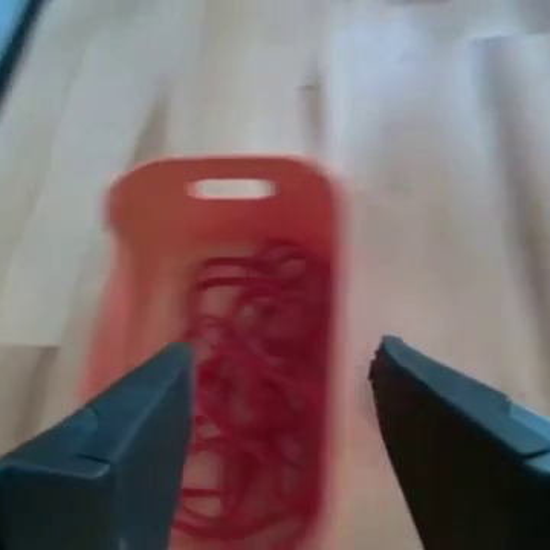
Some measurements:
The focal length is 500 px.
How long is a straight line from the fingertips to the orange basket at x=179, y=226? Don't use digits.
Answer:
fourteen centimetres
